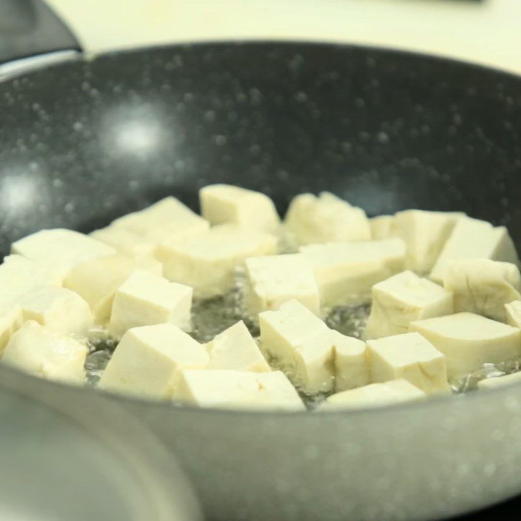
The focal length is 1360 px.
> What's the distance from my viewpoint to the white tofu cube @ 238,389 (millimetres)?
382 mm.
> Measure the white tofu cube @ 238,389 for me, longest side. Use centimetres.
3.4 cm.
